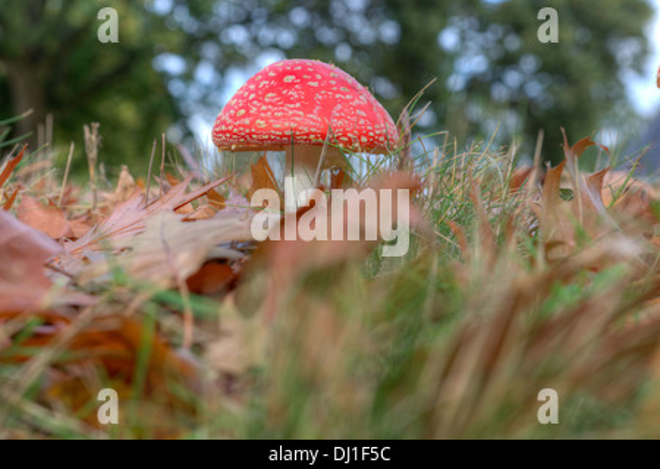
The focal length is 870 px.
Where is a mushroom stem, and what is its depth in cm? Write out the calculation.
Position in the image: (310, 163)
Opposite edges: (286, 170), (341, 153)
Size in the image = sqrt((341 - 286)^2 + (170 - 153)^2) = 58 px
True size ≈ 3.7 cm
Distance from the camera = focal length * true size / size in the image = 870 * 3.7 / 58 = 55.5 cm
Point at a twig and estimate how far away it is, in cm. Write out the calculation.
Position in the image: (93, 156)
Opposite edges: (91, 123), (93, 210)
Size in the image = sqrt((93 - 91)^2 + (210 - 123)^2) = 87 px
True size ≈ 5.9 cm
Distance from the camera = focal length * true size / size in the image = 870 * 5.9 / 87 = 59.0 cm
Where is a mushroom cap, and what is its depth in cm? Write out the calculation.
Position in the image: (304, 112)
Opposite edges: (222, 110), (389, 115)
Size in the image = sqrt((389 - 222)^2 + (115 - 110)^2) = 167 px
True size ≈ 10.2 cm
Distance from the camera = focal length * true size / size in the image = 870 * 10.2 / 167 = 53.1 cm
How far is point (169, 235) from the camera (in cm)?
35.2
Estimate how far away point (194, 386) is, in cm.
31.9
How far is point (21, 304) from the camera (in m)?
0.335
